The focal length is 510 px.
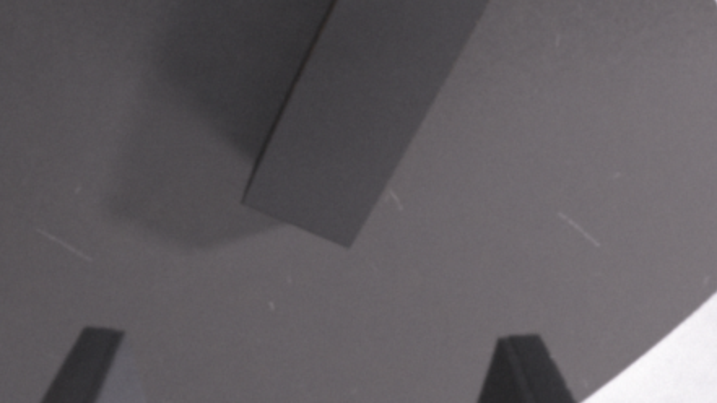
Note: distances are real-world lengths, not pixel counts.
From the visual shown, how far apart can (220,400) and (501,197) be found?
0.214 meters

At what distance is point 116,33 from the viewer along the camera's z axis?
0.208m

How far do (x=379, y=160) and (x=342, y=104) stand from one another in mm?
26

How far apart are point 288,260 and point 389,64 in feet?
0.410

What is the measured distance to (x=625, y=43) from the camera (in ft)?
0.739

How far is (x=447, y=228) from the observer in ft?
0.858

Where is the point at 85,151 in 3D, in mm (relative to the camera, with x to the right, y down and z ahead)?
(-137, -27, 230)

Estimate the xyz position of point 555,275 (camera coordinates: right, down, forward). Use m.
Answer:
(0.114, 0.042, 0.279)

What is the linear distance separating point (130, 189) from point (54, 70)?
0.238ft

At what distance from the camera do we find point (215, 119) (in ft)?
0.753

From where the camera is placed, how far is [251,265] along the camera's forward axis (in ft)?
0.864

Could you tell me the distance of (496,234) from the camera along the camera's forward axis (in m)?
0.265

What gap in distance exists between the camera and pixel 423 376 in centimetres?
30.4

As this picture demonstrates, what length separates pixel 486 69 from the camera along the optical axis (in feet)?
0.749

